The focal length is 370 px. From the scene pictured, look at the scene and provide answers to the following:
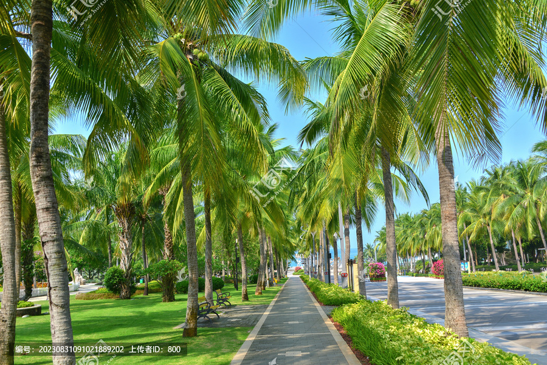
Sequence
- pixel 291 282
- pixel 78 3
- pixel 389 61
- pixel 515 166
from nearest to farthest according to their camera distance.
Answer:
pixel 78 3
pixel 389 61
pixel 515 166
pixel 291 282

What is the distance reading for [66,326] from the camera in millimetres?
4215

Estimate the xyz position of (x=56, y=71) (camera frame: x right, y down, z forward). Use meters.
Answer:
(-4.10, -2.09, 6.94)

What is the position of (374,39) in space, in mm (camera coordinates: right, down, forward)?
(1627, -2296, 5910)

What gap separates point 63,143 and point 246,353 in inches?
554

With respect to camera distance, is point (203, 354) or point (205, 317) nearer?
point (203, 354)

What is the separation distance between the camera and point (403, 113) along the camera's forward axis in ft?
24.1

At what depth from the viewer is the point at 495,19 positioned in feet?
11.0

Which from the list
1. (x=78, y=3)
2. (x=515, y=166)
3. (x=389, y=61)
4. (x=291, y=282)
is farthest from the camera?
(x=291, y=282)

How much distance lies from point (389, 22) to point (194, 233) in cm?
719

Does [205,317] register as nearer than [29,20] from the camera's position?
No

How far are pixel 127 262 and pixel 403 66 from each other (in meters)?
23.3

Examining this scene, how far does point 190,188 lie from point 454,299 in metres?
7.10

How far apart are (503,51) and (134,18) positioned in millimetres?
5394

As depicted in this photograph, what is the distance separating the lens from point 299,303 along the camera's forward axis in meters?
19.3

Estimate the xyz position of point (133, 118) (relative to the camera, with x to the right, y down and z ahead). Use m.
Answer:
(-3.38, -1.54, 8.86)

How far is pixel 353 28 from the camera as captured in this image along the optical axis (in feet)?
29.3

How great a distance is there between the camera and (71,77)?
701 centimetres

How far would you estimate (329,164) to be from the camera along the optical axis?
27.2 ft

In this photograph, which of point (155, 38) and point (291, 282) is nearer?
point (155, 38)

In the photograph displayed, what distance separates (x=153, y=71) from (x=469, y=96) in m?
8.45

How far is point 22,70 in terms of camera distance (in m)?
6.77

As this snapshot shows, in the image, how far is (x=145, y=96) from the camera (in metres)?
8.92
